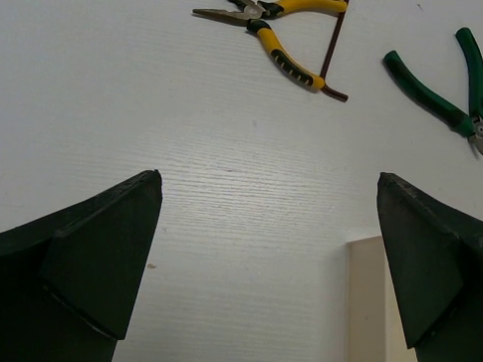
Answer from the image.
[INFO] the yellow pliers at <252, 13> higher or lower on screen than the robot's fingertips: higher
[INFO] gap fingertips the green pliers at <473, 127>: 34.1 centimeters
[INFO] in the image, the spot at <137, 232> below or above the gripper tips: below
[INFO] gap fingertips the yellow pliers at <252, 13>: 29.1 centimeters
